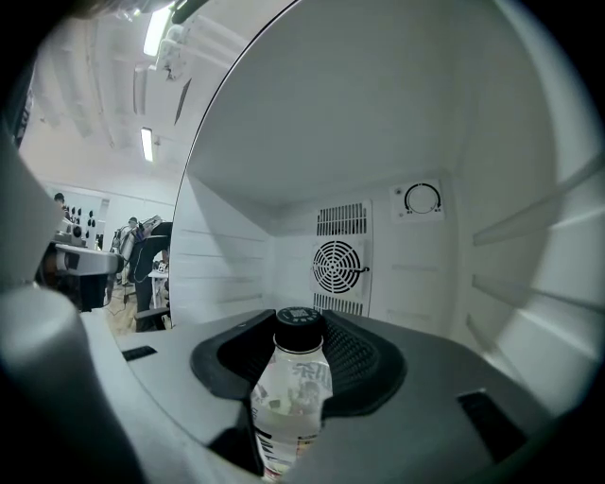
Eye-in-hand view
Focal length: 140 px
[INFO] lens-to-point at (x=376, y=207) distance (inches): 7.6
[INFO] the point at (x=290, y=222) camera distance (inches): 12.0
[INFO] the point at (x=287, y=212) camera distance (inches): 12.4
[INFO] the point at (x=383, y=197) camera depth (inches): 7.3
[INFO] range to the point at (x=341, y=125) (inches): 4.3
